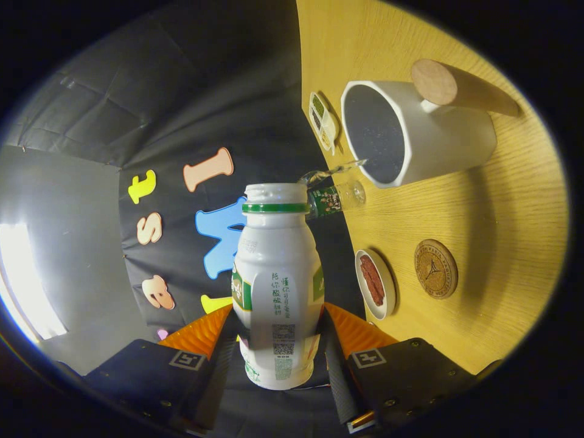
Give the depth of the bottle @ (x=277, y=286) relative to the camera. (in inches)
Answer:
The camera is 3.9 inches from the bottle @ (x=277, y=286).
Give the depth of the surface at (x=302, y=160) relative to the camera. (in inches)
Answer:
Depth: 32.2 inches.
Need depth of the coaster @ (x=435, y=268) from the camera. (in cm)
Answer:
I'd estimate 17.5 centimeters.
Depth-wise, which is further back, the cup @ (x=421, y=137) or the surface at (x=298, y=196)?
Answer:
It's the surface at (x=298, y=196).
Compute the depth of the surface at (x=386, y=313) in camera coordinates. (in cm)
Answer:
Estimated at 28.3 centimeters.
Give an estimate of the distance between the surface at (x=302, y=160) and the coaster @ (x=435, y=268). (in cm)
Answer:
About 74.2 centimeters.
